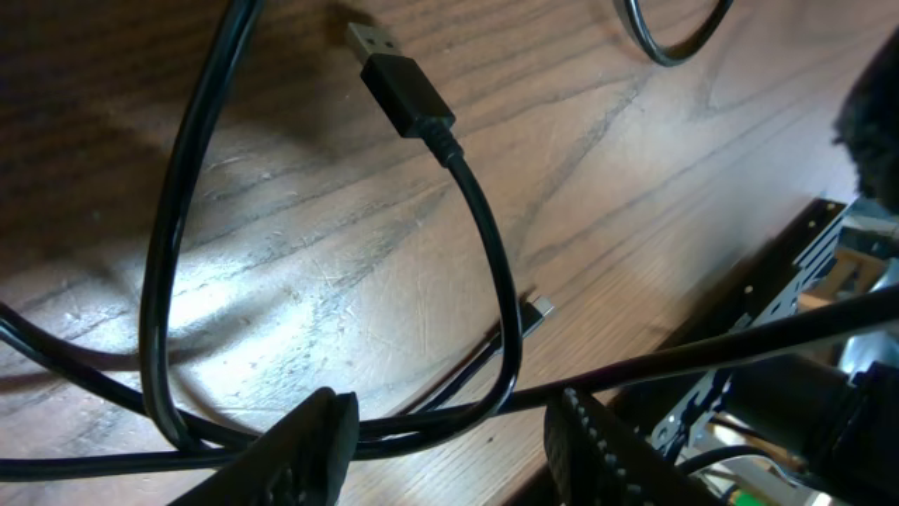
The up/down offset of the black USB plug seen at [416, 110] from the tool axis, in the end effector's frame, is 5.6 centimeters up.
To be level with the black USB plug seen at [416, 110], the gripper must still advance 3.6 centimeters.
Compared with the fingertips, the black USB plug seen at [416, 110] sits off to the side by 0.7 centimeters to the left.
